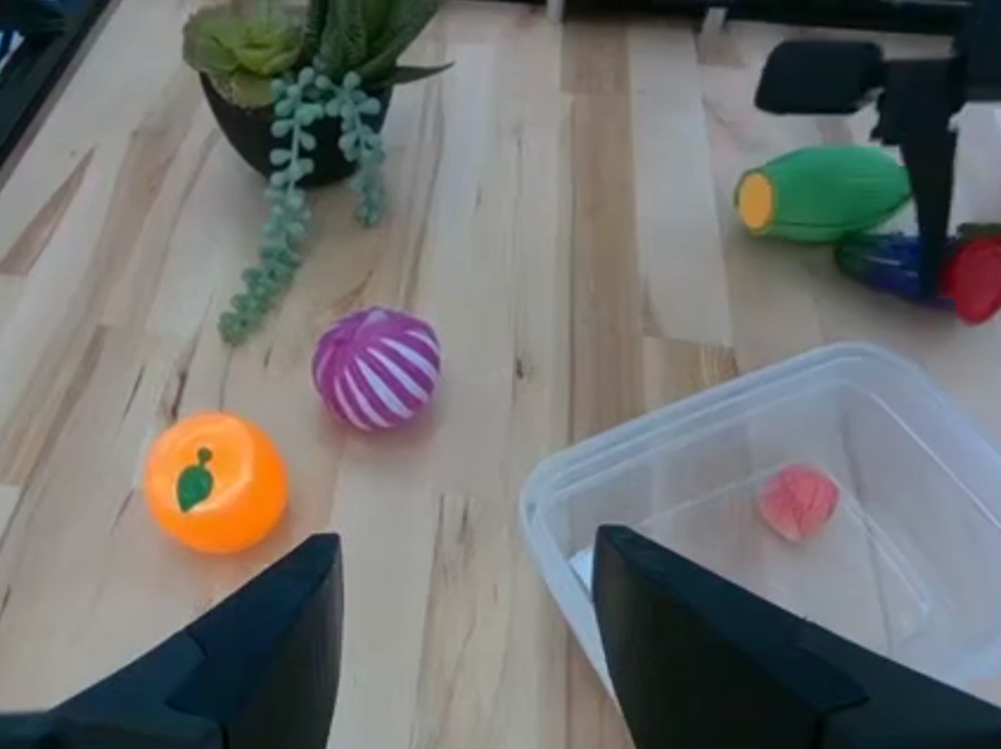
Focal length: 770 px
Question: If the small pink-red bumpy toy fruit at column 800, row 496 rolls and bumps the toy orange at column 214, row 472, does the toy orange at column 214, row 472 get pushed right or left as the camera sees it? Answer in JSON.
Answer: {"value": "left"}

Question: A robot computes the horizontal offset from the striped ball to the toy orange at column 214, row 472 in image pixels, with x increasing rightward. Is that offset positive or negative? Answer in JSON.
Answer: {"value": "negative"}

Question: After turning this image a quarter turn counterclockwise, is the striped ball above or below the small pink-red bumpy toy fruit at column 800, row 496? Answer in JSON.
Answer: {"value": "below"}

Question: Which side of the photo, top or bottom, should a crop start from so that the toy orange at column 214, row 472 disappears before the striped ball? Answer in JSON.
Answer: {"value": "bottom"}

